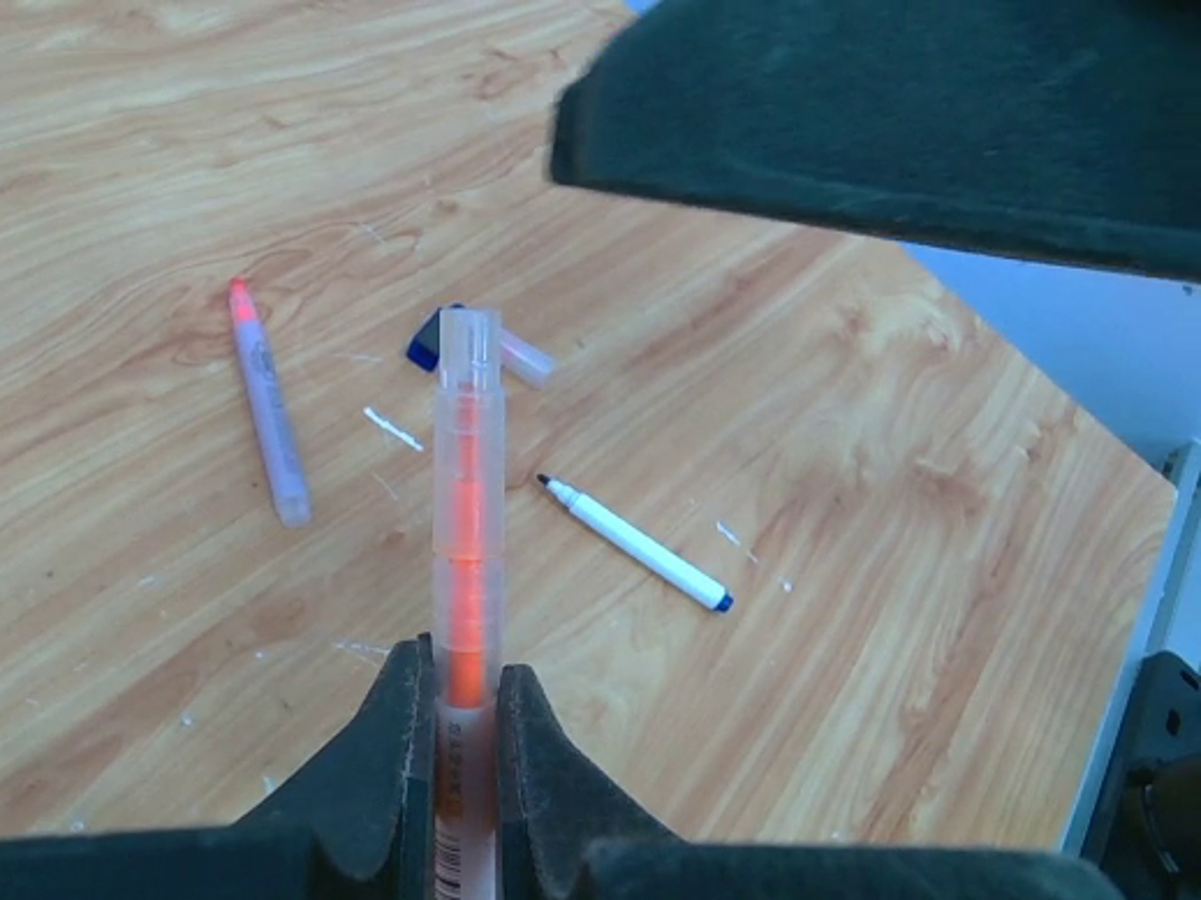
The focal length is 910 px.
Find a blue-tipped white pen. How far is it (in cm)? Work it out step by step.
Position in the image: (616, 530)
Edges: (538, 478), (731, 607)
Apparent size = sqrt((731 - 538)**2 + (607 - 478)**2) = 232 px
Physical size ~ 8.7 cm
Distance = focal length * physical size / apparent size = 910 * 8.7 / 232 = 34.1 cm
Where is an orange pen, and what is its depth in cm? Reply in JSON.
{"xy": [468, 403], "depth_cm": 11.8}
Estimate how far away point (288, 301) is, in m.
0.347
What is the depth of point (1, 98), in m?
0.344
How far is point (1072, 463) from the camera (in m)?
0.496
